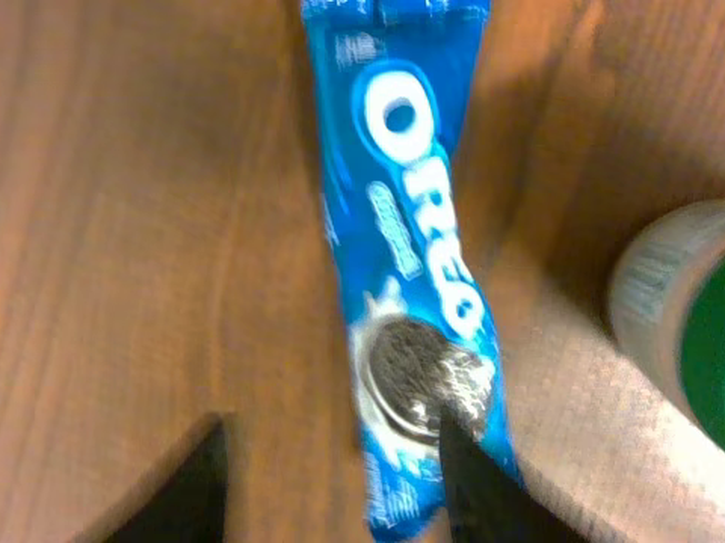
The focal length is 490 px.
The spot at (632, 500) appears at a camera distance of 19.5 centimetres.
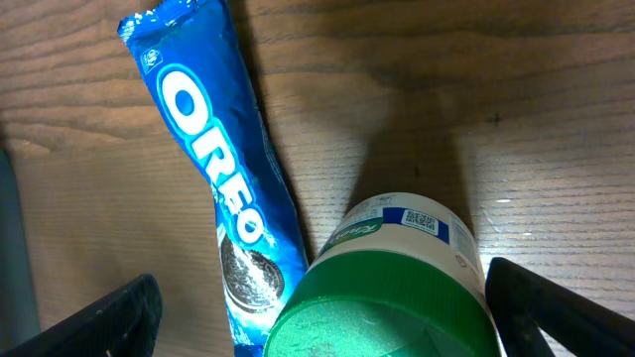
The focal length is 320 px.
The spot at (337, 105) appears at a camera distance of 15.1 centimetres.
